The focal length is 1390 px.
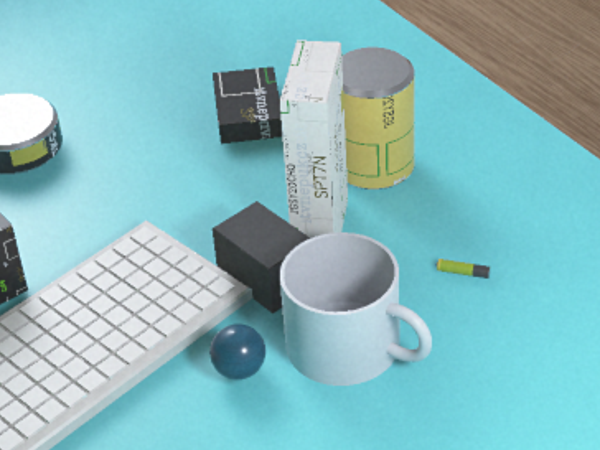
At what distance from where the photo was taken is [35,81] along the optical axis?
1400 millimetres

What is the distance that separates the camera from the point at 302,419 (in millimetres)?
1053

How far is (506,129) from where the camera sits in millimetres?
1302

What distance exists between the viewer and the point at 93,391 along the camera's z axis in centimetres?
106.8

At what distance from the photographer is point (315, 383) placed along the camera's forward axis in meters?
1.079

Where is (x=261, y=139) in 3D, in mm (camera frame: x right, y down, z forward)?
(-36, -81, 1309)

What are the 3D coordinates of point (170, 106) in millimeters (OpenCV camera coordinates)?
(-125, -115, 1357)

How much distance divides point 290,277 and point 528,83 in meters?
1.377

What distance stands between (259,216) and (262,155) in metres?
0.152

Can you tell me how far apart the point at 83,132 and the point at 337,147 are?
0.998 feet

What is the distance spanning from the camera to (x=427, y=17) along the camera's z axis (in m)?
2.542

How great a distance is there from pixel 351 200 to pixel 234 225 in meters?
0.137

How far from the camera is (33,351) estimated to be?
1.103m

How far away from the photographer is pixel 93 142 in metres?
1.321
